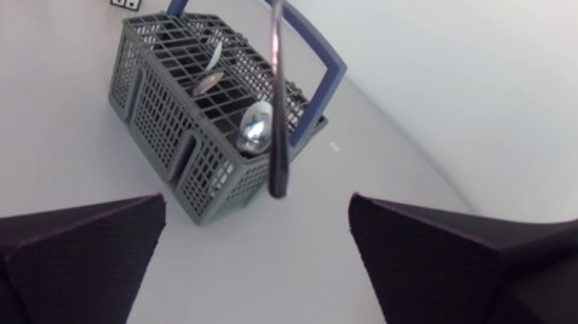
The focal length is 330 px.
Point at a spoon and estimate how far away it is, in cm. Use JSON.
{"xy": [253, 142], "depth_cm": 26.6}
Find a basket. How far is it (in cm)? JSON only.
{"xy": [183, 127], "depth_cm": 30.1}
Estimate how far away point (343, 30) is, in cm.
78.2
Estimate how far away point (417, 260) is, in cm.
6.2
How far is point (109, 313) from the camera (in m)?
0.07
